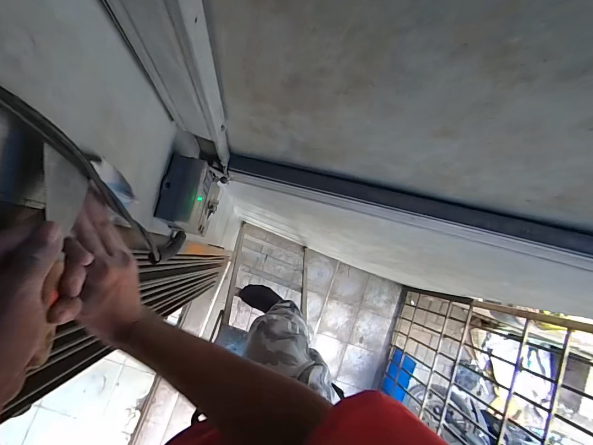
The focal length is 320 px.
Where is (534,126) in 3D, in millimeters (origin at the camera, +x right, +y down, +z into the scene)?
(238, -95, 316)

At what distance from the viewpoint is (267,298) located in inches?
49.71

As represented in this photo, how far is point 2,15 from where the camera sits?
203mm

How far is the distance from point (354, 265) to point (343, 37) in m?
2.43

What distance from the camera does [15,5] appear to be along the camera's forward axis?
210 millimetres

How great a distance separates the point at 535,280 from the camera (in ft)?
4.03

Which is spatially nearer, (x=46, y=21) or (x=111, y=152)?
(x=46, y=21)

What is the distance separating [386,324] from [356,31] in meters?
2.71

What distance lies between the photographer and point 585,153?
12.83 inches

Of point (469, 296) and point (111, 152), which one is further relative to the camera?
point (469, 296)

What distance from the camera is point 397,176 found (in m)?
0.55

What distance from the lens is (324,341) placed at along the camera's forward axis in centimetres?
245.9

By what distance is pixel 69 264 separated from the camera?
25.1cm

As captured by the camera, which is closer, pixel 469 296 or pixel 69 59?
pixel 69 59

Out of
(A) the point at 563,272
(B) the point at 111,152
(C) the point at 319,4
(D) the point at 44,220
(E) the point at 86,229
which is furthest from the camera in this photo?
(A) the point at 563,272

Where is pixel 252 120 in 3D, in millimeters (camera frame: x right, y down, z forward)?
(-73, -167, 520)

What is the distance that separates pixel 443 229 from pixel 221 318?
2.450 ft

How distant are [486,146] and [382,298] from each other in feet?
8.08

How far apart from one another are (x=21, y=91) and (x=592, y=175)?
0.55 meters

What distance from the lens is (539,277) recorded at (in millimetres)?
1196

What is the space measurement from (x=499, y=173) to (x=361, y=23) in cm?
28.6

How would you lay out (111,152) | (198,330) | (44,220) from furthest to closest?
(198,330) → (111,152) → (44,220)

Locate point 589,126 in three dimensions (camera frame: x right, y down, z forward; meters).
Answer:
(0.266, -0.087, 0.288)
